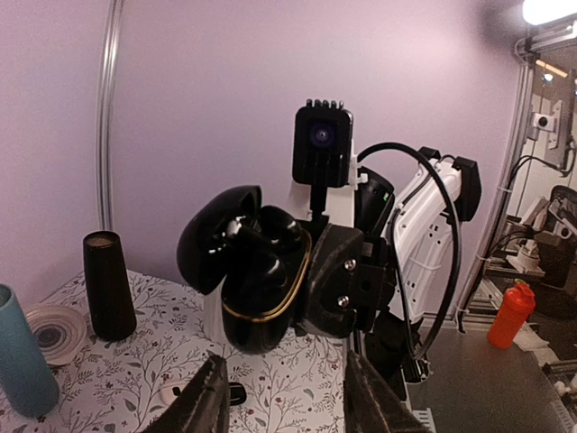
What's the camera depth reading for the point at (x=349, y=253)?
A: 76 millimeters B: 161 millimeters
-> B: 161 millimeters
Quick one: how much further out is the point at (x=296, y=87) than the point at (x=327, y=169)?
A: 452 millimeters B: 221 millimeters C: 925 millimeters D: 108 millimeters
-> A: 452 millimeters
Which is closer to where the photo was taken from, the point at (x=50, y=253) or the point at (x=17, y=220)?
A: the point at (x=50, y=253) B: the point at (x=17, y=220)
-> B: the point at (x=17, y=220)
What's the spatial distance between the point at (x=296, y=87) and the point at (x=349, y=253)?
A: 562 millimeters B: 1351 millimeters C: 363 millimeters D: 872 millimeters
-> A: 562 millimeters
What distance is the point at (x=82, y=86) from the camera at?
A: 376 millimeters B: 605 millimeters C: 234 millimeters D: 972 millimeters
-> B: 605 millimeters
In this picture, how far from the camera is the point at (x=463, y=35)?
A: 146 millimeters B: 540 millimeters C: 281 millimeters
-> B: 540 millimeters
